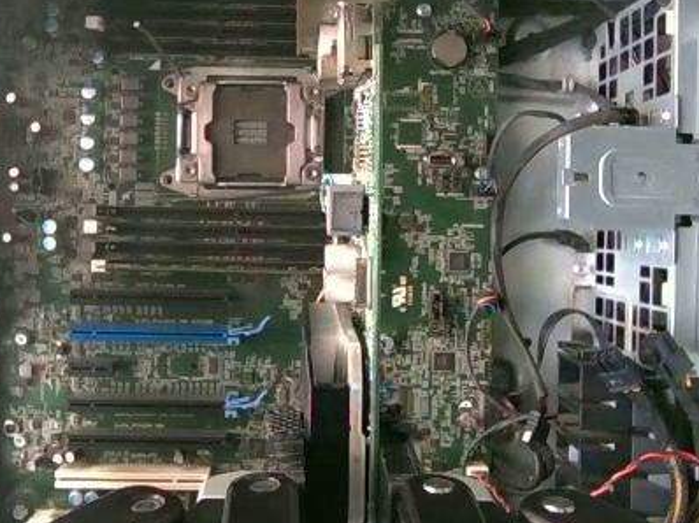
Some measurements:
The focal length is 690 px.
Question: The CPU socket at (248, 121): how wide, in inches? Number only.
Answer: 3.2

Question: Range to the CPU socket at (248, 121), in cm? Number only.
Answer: 39.8

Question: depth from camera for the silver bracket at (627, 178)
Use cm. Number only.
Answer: 32.4

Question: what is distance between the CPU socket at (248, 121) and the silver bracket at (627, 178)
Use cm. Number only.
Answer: 20.2

